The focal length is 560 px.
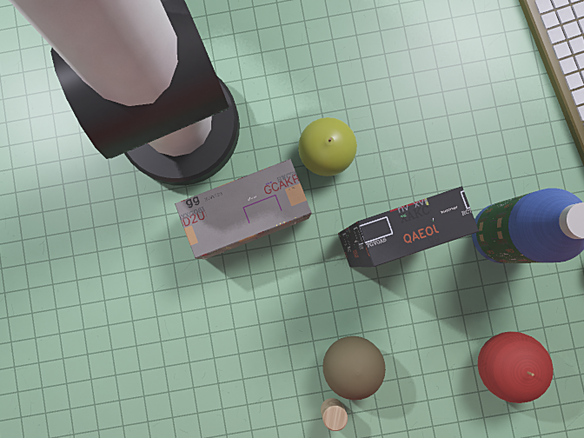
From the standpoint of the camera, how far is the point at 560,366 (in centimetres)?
64.5

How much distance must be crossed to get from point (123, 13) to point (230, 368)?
1.394ft

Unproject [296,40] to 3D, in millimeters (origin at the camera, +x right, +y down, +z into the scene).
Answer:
(5, -213, 672)

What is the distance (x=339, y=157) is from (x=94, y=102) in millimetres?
269

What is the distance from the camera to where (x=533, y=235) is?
52.0 cm

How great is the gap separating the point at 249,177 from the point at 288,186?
0.137ft

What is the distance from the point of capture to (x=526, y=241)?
0.527 meters

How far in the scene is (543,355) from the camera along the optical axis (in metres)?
0.586

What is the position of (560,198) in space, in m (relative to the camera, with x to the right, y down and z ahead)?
(0.239, -0.018, 0.516)

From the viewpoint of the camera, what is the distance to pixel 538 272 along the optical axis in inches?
25.73

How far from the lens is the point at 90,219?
2.132ft

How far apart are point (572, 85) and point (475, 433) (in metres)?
0.407

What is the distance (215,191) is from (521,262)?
1.050 ft

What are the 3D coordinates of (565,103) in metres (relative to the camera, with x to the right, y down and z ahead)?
(0.311, -0.131, 0.658)

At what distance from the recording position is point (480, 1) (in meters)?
0.680

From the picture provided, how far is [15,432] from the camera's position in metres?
0.628

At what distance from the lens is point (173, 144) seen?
0.571 metres
